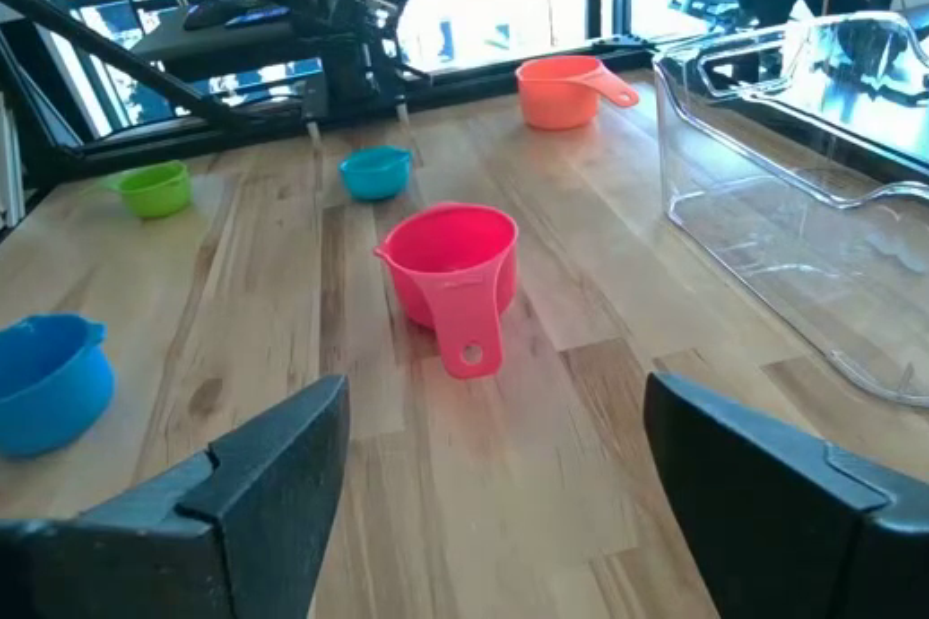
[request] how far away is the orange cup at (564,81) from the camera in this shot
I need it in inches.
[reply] 22.3 in
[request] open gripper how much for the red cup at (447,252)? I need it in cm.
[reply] 7.0 cm
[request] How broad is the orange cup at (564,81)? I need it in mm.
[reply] 100 mm
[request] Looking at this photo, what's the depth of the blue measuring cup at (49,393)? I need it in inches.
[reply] 11.4 in
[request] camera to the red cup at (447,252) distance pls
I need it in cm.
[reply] 37.8 cm
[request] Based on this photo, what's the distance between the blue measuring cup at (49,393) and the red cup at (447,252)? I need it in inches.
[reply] 9.1 in
